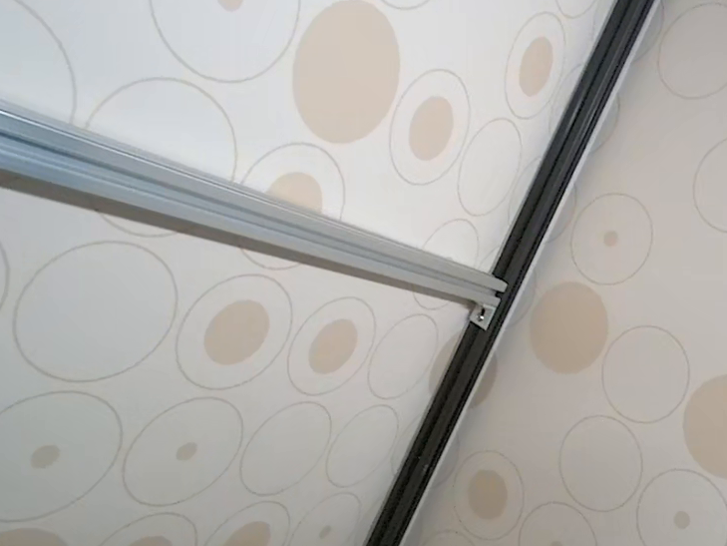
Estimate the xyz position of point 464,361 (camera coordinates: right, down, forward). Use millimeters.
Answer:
(128, 104, 834)

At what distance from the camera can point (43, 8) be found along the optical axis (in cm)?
44.4

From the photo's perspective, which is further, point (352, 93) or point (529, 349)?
point (529, 349)

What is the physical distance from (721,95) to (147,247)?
59.1cm

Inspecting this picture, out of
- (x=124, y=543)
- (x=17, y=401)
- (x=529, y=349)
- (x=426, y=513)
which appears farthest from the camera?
(x=426, y=513)

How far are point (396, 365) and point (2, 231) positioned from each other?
40.1cm

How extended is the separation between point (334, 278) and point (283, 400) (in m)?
0.12

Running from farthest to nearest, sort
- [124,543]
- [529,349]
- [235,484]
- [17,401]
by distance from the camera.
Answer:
[529,349] → [235,484] → [124,543] → [17,401]

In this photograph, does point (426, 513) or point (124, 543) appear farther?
point (426, 513)

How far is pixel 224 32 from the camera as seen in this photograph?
50.9 cm

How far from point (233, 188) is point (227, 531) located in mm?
351

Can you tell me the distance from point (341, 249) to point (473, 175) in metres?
0.18

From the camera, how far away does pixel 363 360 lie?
74.0 cm

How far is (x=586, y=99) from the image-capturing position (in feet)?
2.54

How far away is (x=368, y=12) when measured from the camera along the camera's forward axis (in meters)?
0.57

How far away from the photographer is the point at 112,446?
1.952 feet

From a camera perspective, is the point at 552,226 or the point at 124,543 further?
the point at 552,226

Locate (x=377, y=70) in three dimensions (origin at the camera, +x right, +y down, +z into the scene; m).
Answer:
(0.019, -0.154, 0.595)

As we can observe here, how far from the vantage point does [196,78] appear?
1.670ft

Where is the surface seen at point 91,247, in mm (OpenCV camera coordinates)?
(-169, -12, 519)

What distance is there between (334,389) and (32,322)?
28.7 cm

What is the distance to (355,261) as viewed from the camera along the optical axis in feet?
2.11

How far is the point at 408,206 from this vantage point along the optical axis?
681 millimetres
